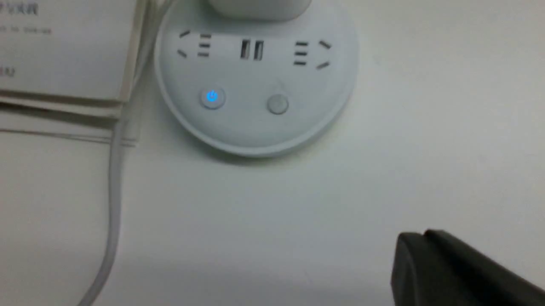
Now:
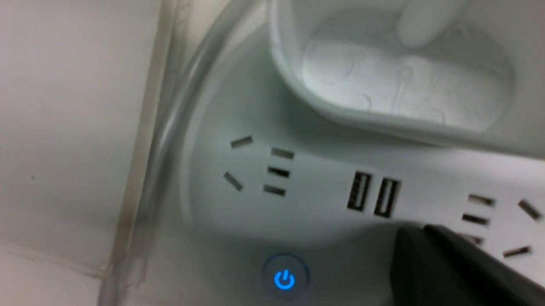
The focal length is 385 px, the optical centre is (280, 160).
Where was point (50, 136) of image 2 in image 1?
[88, 39]
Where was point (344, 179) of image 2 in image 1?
[236, 43]
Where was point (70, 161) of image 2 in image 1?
[98, 50]
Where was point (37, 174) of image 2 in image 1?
[81, 59]
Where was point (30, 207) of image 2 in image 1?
[77, 76]
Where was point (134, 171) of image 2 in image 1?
[131, 52]
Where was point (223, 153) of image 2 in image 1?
[176, 40]
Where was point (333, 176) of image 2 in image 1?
[231, 43]
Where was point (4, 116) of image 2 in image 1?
[64, 33]
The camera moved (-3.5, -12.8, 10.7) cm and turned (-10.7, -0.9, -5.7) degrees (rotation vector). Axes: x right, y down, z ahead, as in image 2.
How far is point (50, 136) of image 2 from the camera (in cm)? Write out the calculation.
Match in image 1: (88, 39)
Lens distortion: small
Corrected for the turn = (88, 39) rotated by (10.7, 0.9, 5.7) degrees = (97, -65)
Shift in y = -65 - 136 = -201 px
Pixels from centre = -65 - 160 = -225 px
Depth = (focal length * move down - pixels from centre * move ahead) / shift = (385 * (-12.8) - (-225) * 10.7) / (-201) = (-4928 - (-2407.5)) / (-201) = -2520.5 / (-201) = 12.5 cm
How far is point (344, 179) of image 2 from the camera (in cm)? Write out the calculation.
Match in image 1: (236, 43)
Lens distortion: small
Corrected for the turn = (236, 43) rotated by (10.7, 0.9, 5.7) degrees = (255, -45)
Shift in y = -45 - 179 = -224 px
Pixels from centre = -45 - 160 = -205 px
Depth = (focal length * move down - pixels from centre * move ahead) / shift = (385 * (-12.8) - (-205) * 10.7) / (-224) = (-4928 - (-2193.5)) / (-224) = -2734.5 / (-224) = 12.2 cm
